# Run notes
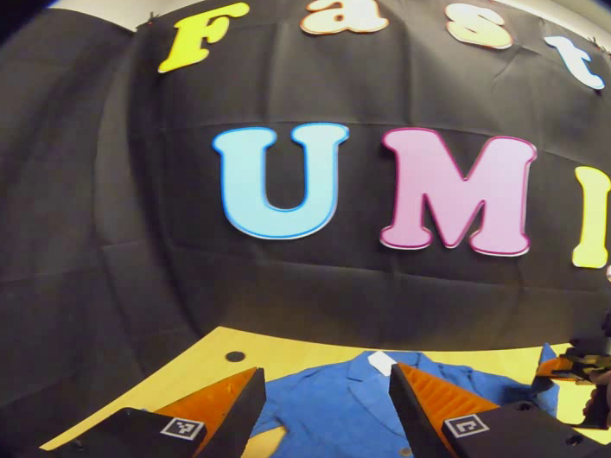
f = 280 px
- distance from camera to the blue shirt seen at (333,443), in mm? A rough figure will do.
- 314 mm
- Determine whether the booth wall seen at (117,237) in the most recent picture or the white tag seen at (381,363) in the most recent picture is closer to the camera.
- The white tag
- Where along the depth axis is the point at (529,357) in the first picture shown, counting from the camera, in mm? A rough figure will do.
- 478 mm
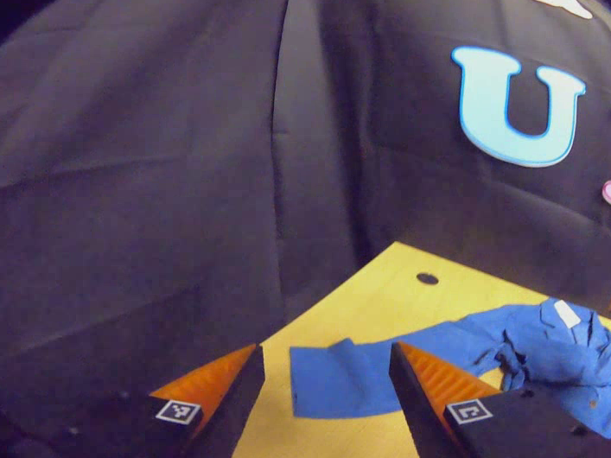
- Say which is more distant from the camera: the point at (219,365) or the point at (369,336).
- The point at (369,336)
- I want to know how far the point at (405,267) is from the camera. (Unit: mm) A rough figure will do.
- 614 mm
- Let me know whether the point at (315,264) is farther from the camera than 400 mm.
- Yes
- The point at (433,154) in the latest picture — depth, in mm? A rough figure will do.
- 588 mm
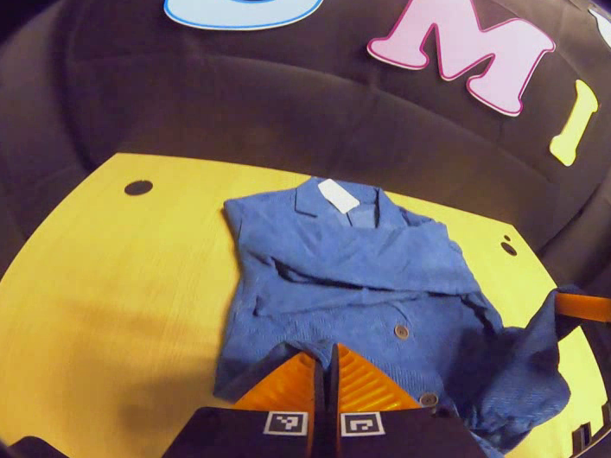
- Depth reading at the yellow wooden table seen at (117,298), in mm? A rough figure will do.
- 275 mm
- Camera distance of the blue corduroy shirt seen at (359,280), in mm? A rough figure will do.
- 341 mm
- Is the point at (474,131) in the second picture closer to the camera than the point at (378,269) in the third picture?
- No
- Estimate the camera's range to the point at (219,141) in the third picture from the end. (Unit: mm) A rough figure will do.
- 658 mm
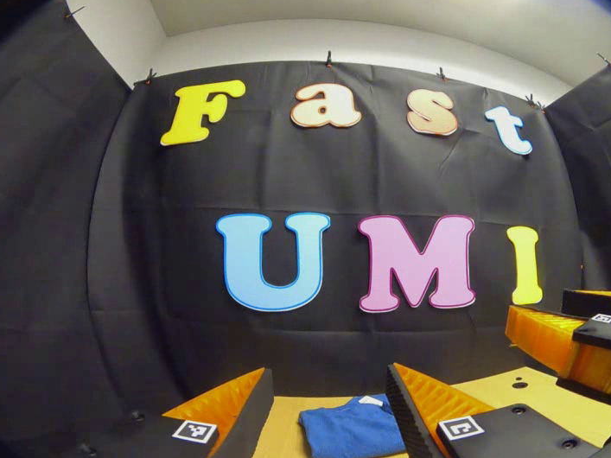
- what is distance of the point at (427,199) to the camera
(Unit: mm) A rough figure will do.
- 771 mm
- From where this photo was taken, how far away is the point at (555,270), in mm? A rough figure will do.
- 673 mm
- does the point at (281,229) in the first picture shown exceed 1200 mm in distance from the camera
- No
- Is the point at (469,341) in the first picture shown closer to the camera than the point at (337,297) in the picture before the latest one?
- No
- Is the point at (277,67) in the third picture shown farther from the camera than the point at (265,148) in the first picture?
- No
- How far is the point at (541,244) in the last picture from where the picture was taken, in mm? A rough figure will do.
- 703 mm
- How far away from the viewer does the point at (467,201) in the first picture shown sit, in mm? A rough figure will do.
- 532 mm
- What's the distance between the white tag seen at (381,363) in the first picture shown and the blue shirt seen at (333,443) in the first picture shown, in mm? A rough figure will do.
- 291 mm
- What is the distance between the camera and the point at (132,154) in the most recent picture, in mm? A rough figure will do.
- 854 mm
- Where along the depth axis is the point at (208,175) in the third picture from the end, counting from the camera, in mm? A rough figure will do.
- 583 mm
